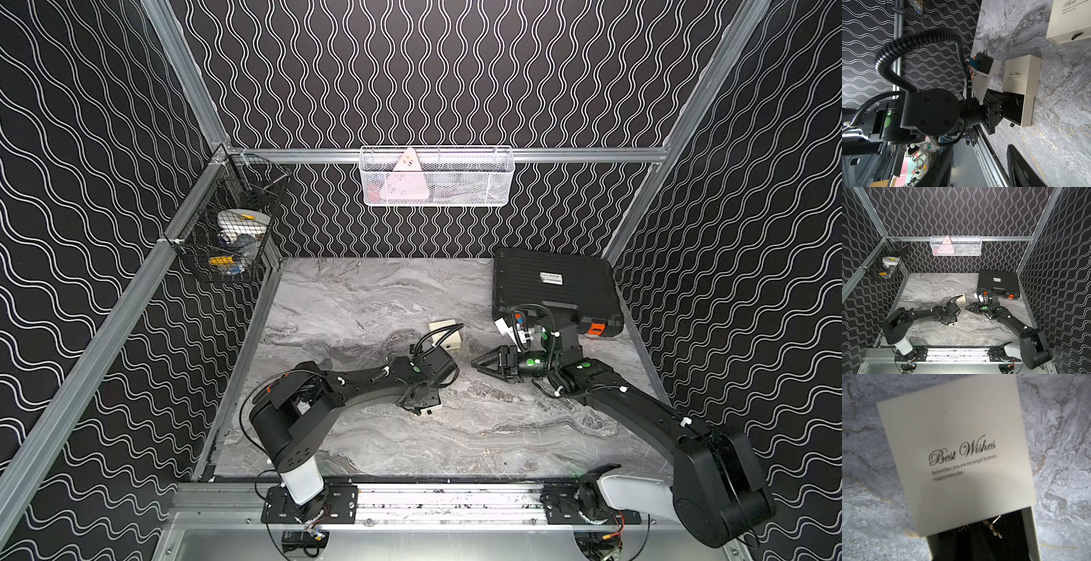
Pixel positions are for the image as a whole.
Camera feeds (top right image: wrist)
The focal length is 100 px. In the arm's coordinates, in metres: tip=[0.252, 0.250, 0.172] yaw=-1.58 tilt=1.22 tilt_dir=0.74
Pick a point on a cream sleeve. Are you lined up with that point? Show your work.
Cream sleeve: at (1018, 84)
Where the gripper would land if lowered straight down: (1070, 140)
Offset right in the image ≈ -0.063 m
Offset up in the image ≈ 0.104 m
Image right, in the arm's axes = (cos(yaw), sin(yaw)) = (cos(-1.58), sin(-1.58)) = (-0.009, -1.000)
Image up, in the arm's axes = (-sin(yaw), cos(yaw)) = (1.000, -0.009)
Move = offset right · image right + offset up · image up = -0.063 · (-0.009, -1.000) + 0.104 · (1.000, -0.009) = (0.105, 0.062) m
Target = tip + move = (0.252, 0.250) + (0.105, 0.062) = (0.357, 0.312) m
Distance to move = √(0.105² + 0.062²) = 0.122 m
Lined up (within 0.02 m)? 0.122 ≥ 0.02, so no
